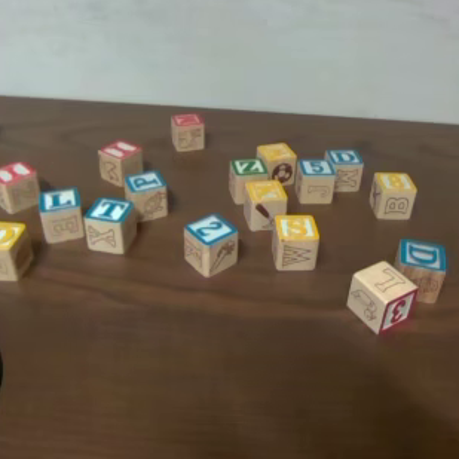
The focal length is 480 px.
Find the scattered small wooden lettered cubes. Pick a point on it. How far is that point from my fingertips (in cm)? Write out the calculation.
Where the fingertips would meet: at (238, 366), depth ≈ 9.5 cm
Scattered small wooden lettered cubes: at (294, 239), depth ≈ 34.8 cm
Forward = object depth - fingertip depth = 34.8 - 9.5 = 25.3 cm
Right of the fingertips ≈ 4.0 cm
Down from the fingertips ≈ 0.1 cm
Distance = √(forward² + right² + down²) = √(25.3² + 4.0² + 0.1²) = 25.6 cm
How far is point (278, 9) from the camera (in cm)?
55.2
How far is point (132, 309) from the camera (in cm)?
32.4
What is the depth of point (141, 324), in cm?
31.3
